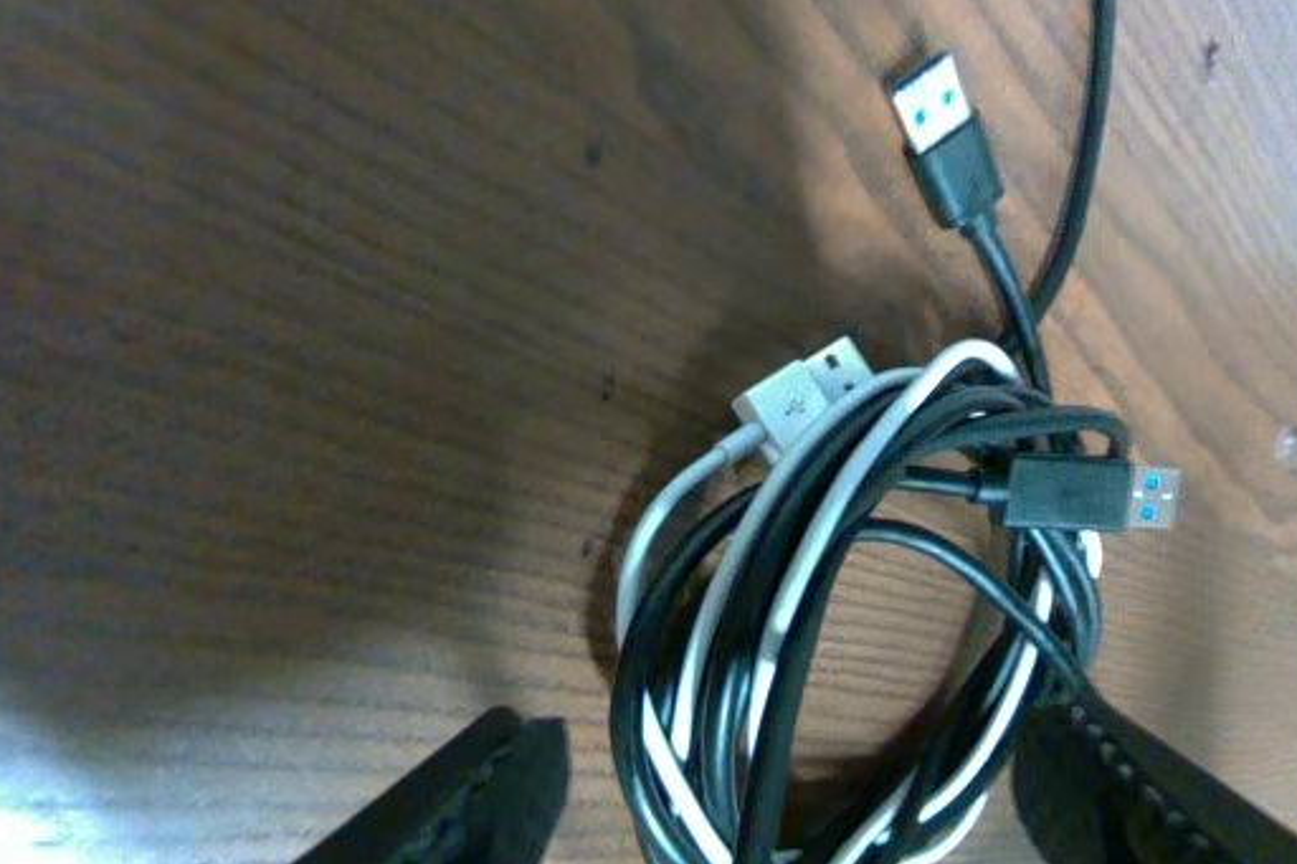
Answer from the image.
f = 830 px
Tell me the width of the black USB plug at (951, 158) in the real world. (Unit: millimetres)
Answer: 14 mm
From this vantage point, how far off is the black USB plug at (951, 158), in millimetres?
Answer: 152 mm
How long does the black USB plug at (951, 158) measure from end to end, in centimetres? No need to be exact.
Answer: 3 cm
